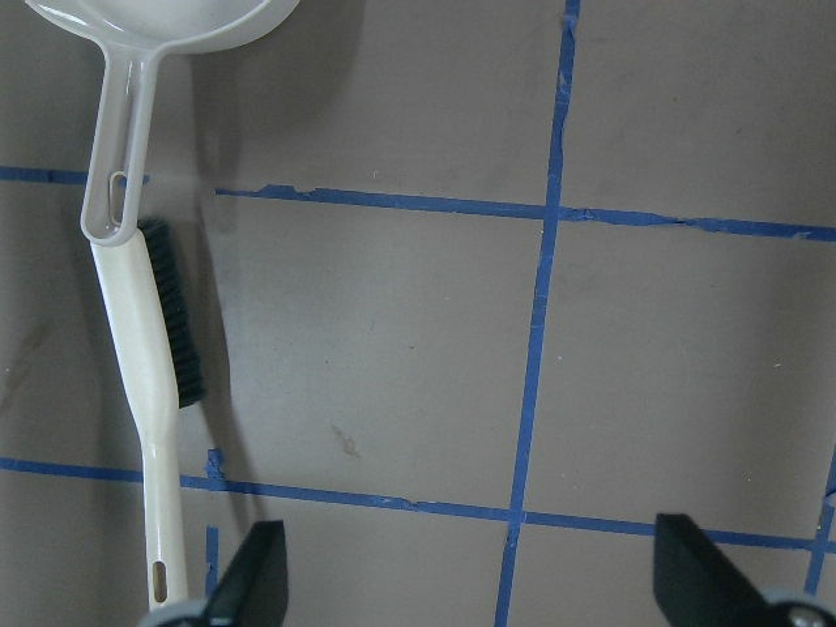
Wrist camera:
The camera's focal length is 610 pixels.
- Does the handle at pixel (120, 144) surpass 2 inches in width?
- no
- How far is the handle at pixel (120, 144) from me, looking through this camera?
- 15.0 inches
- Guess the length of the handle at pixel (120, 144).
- 5.0 inches
